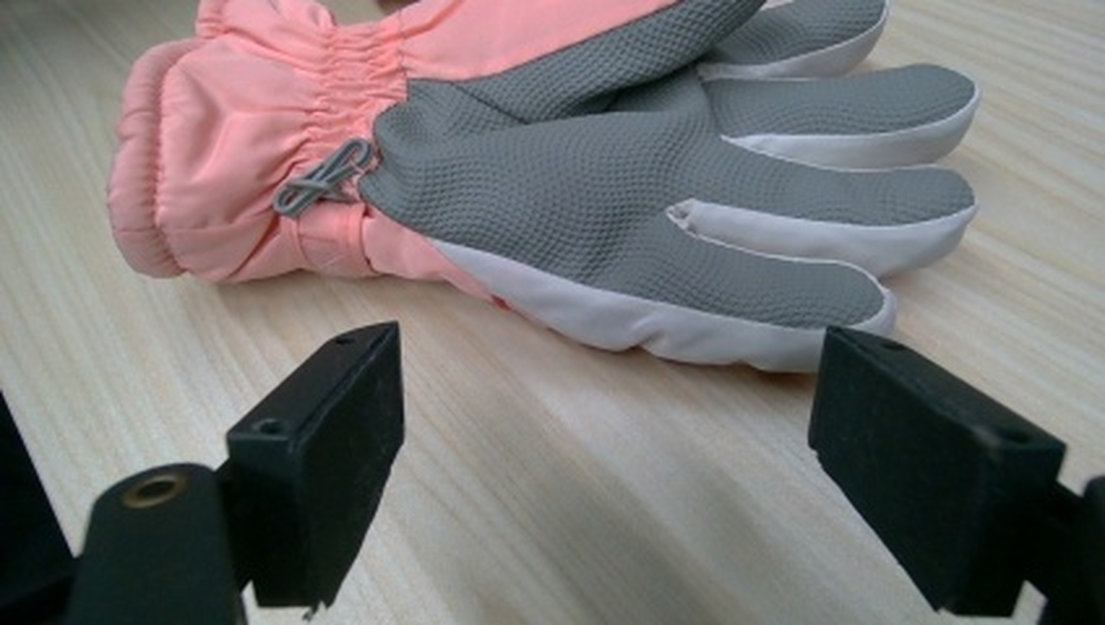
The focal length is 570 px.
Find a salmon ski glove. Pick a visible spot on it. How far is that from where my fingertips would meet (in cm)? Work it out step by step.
Where the fingertips would meet: at (596, 345), depth ≈ 11.2 cm
Salmon ski glove: at (574, 154), depth ≈ 12.9 cm
Forward = object depth - fingertip depth = 12.9 - 11.2 = 1.7 cm
Right of the fingertips ≈ -0.4 cm
Down from the fingertips ≈ -4.2 cm
Distance = √(forward² + right² + down²) = √(1.7² + (-0.4)² + (-4.2)²) = 4.5 cm
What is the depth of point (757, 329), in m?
0.124
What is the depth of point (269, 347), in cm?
15.8
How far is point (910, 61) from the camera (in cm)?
18.6
